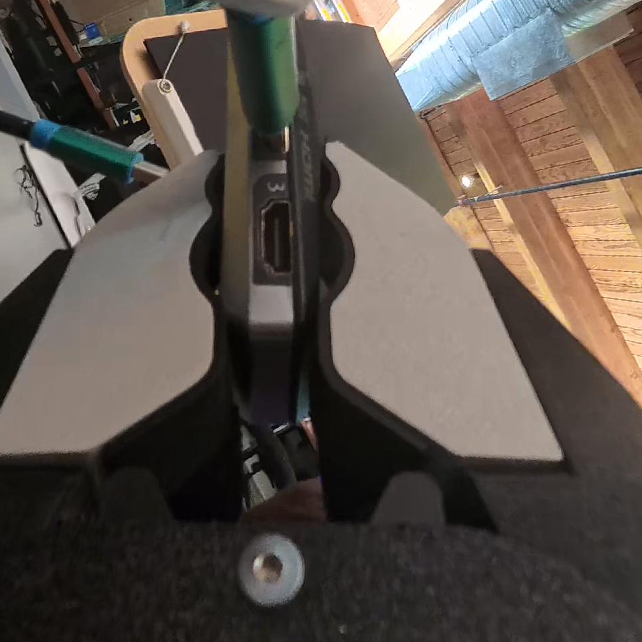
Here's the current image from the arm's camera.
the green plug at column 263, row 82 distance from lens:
83 millimetres
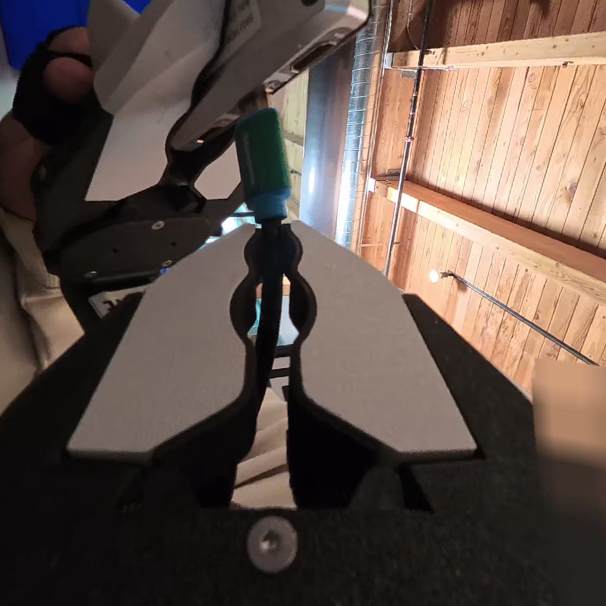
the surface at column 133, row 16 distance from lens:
120 millimetres
